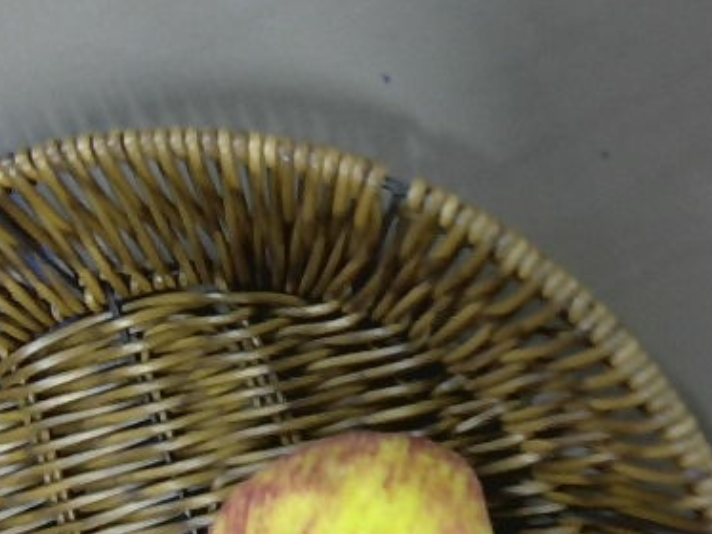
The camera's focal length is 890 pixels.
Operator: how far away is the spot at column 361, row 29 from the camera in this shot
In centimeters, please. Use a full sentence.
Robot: The z-distance from the camera to the spot at column 361, row 29 is 21.5 centimeters.
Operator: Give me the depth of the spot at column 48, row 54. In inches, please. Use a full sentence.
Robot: The distance between the lens and the spot at column 48, row 54 is 8.8 inches.
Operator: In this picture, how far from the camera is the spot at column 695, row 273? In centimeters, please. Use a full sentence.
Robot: The camera is separated from the spot at column 695, row 273 by 21.2 centimeters.
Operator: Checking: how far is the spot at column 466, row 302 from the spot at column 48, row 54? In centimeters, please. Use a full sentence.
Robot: The straight-line distance between the spot at column 466, row 302 and the spot at column 48, row 54 is 12.0 centimeters.
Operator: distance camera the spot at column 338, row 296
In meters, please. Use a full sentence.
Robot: Seen from the camera, the spot at column 338, row 296 lies at a depth of 0.212 meters.
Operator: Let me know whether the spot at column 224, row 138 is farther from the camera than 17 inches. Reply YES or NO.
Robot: NO.
